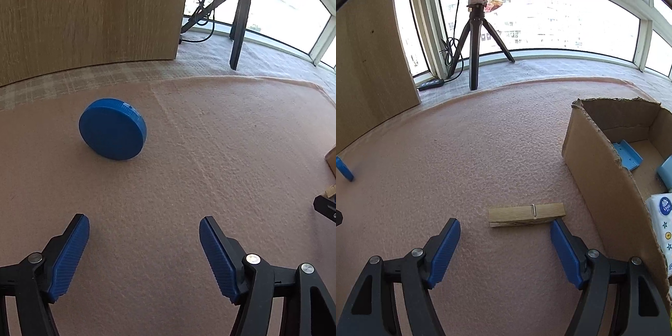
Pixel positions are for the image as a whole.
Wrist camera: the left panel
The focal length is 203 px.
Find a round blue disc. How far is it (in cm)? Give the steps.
Location: (113, 129)
Endpoints: (82, 113), (144, 144)
Size in the image = √((144 - 82)² + (144 - 113)²) = 69 px
True size ≈ 4.8 cm
Depth = focal length · true size / size in the image = 203 · 4.8 / 69 = 14.1 cm
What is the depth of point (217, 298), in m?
0.114
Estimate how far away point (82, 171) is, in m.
0.150
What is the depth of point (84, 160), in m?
0.155
